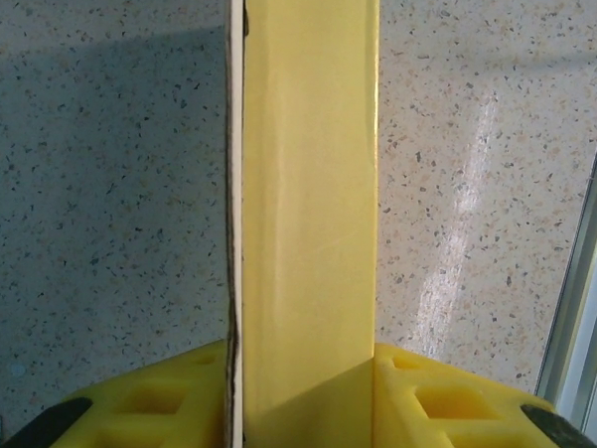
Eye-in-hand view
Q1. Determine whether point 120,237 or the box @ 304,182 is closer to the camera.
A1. box @ 304,182

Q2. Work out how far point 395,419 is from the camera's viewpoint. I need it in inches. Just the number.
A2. 2.4

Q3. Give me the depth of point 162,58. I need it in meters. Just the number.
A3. 0.206

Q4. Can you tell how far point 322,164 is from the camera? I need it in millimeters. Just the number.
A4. 74

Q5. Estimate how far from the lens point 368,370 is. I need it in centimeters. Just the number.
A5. 7.7

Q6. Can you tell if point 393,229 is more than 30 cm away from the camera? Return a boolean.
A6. False

